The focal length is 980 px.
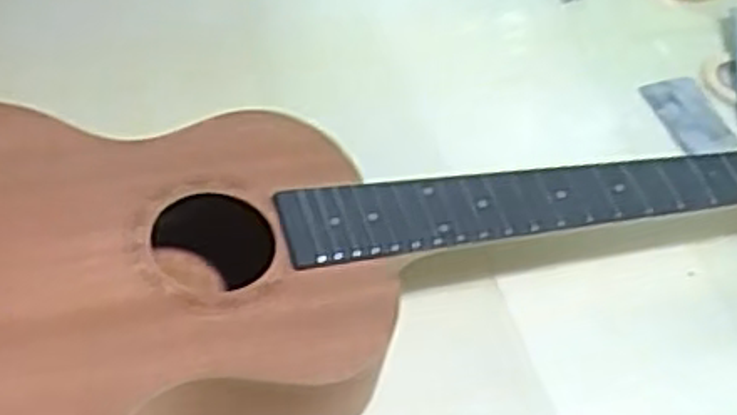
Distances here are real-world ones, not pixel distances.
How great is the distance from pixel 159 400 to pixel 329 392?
7.9 cm

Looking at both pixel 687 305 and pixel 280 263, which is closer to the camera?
pixel 280 263

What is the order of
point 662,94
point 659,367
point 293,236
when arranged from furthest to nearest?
point 662,94
point 659,367
point 293,236

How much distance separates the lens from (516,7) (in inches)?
28.90

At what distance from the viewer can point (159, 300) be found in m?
0.456

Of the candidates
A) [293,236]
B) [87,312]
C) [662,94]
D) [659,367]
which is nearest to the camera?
[87,312]

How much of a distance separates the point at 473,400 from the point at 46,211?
0.790 ft

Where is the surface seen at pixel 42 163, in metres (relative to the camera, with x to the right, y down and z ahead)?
(-0.166, -0.023, 0.492)

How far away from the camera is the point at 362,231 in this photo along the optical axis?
0.498m

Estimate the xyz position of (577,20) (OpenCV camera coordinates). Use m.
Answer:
(0.150, -0.134, 0.734)

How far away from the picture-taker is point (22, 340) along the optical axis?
426 millimetres

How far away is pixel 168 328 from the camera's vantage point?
1.461 ft

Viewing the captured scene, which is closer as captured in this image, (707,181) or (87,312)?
(87,312)

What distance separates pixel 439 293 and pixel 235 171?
139mm

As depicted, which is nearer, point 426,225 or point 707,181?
point 426,225

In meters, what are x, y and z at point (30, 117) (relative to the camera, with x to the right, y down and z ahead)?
(-0.180, -0.048, 0.514)

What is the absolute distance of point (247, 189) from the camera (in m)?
0.506

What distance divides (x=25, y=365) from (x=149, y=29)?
41.4 cm

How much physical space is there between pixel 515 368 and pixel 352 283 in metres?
0.114

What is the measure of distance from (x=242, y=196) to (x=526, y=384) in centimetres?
18.2

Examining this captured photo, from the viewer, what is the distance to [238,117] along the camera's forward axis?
53.7cm

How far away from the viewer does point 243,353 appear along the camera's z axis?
44.5 centimetres

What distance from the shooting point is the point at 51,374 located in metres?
0.418
